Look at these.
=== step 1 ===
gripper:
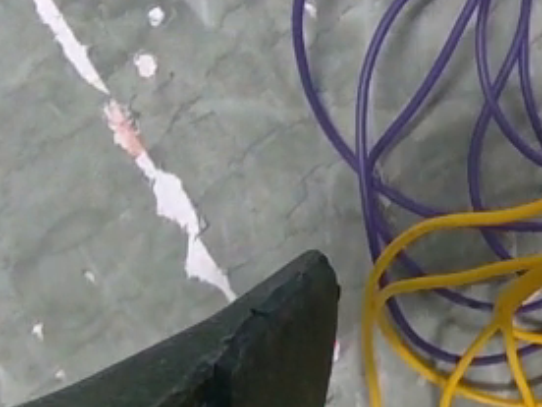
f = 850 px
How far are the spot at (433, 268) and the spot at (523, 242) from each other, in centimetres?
2.0 centimetres
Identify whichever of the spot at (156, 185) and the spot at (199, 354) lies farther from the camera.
the spot at (156, 185)
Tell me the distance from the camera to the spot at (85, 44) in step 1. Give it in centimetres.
15.8 centimetres
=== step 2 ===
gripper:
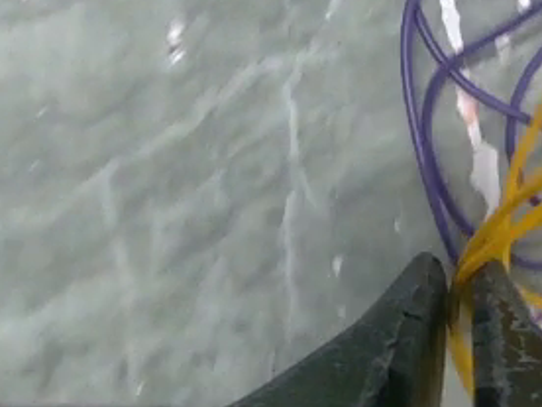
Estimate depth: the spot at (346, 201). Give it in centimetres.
16.0 centimetres
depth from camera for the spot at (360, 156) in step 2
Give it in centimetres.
15.9 centimetres
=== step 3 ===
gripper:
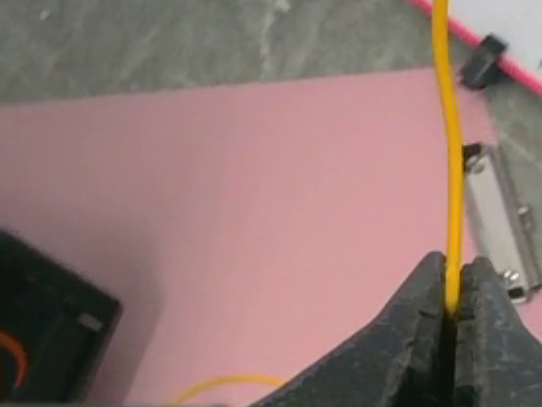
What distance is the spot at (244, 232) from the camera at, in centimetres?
46.0 centimetres
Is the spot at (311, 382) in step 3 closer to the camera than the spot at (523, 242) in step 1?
yes
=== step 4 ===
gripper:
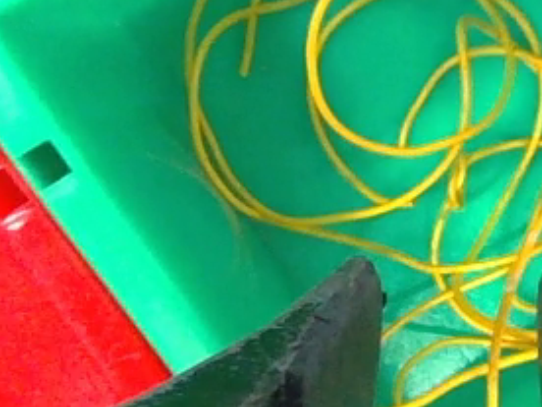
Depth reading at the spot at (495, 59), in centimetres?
22.1 centimetres
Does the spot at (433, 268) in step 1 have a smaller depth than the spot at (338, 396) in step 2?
no
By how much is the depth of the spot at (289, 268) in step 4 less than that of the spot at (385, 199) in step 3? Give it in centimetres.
23.4 centimetres
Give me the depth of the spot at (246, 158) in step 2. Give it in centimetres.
15.7 centimetres
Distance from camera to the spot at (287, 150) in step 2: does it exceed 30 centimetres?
no
